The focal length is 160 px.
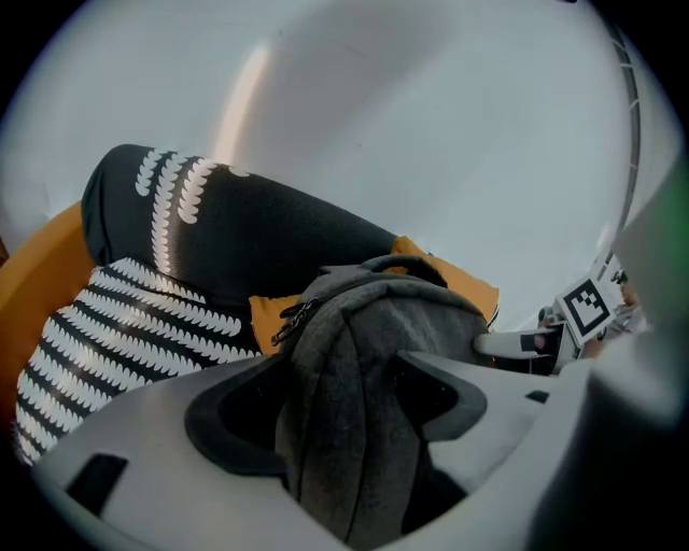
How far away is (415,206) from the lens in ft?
1.13

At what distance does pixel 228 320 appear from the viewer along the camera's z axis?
0.31 meters

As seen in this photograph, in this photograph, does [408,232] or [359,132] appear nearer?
[359,132]

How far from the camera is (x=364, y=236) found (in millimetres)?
348

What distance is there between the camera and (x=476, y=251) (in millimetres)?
445

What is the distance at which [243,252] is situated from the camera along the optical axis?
0.940 ft

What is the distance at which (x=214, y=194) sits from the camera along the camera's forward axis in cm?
22.9

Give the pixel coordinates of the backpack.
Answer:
(377, 354)

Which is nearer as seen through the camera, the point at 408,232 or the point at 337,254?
the point at 337,254

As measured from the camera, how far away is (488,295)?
17.39 inches

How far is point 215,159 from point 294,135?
6.50 inches

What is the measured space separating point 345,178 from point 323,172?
0.143 ft

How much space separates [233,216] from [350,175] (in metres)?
0.24

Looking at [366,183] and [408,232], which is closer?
[366,183]

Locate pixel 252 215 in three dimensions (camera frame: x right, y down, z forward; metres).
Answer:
(-0.168, -0.109, 0.265)

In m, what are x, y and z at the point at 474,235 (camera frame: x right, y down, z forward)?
(0.391, -0.121, 0.408)

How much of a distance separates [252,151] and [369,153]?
0.733ft

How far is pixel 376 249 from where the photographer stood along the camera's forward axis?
1.189ft
